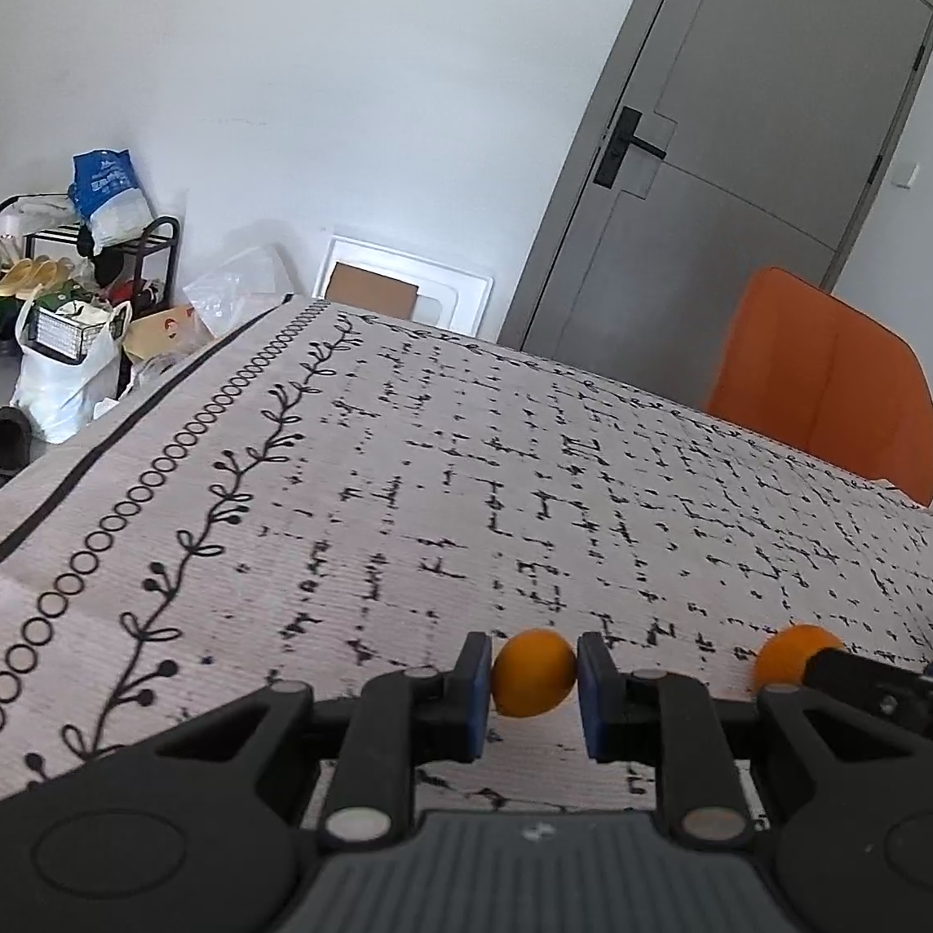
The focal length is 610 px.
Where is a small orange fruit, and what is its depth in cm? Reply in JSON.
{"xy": [532, 681], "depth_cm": 12.9}
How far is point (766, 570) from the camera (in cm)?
30.7
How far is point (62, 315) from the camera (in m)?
1.077
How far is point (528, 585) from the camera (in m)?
0.230
